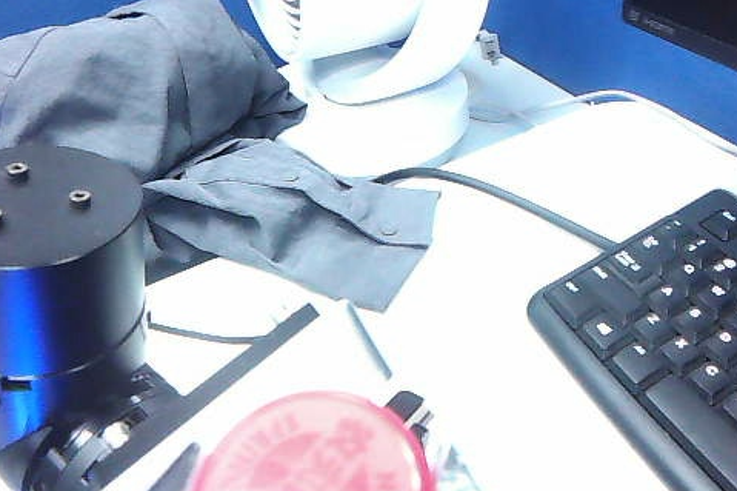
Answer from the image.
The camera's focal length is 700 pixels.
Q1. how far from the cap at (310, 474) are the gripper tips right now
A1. 1.3 cm

